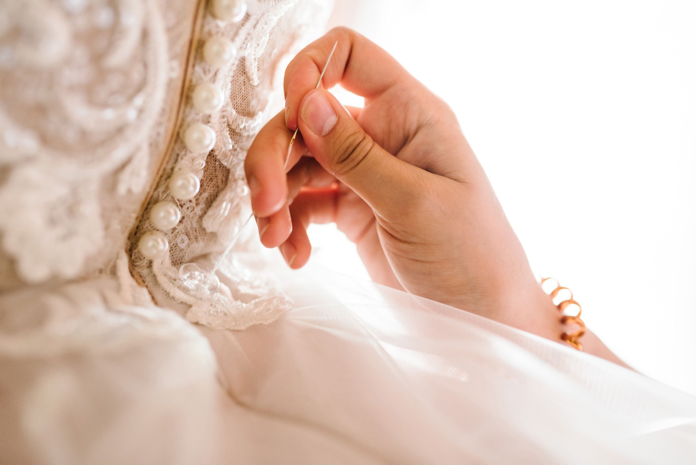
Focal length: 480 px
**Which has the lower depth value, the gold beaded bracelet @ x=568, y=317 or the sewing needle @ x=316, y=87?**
the sewing needle

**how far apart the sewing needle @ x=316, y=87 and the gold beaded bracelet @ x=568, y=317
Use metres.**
0.121 m

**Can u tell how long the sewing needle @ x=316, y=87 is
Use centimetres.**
4.0 cm

